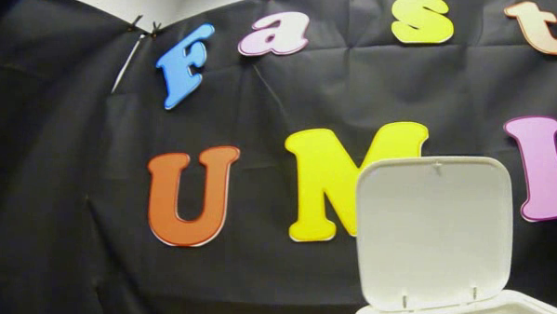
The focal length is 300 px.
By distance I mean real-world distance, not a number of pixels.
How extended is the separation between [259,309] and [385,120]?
56.3cm

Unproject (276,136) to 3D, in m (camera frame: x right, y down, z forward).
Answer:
(-0.006, -0.057, 0.735)

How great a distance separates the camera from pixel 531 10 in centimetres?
59.5

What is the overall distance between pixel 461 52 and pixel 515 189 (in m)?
0.45

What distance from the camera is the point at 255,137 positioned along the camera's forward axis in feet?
2.49

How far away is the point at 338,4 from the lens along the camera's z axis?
83.8cm

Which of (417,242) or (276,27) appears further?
(276,27)

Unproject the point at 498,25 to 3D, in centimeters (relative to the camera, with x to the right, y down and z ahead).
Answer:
(58.4, -50.1, 63.7)

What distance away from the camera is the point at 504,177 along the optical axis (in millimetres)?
242

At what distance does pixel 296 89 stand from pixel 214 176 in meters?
0.32

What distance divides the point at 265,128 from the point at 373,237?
52.6cm

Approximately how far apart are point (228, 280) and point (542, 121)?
86.2 centimetres

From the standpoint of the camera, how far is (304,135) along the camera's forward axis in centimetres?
71.1

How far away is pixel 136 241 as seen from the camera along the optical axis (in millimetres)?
741

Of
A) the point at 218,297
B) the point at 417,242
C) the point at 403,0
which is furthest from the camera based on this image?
the point at 403,0

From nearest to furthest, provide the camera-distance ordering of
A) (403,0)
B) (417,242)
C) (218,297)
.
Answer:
(417,242)
(218,297)
(403,0)

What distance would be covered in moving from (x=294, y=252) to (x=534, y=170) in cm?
58.1

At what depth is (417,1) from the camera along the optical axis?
75.3 cm

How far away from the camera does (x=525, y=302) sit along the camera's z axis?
18.7cm

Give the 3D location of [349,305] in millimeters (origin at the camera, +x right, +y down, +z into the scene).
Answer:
(125, 333, 512)

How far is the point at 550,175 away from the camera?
45.2 cm

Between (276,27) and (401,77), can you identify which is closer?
(401,77)
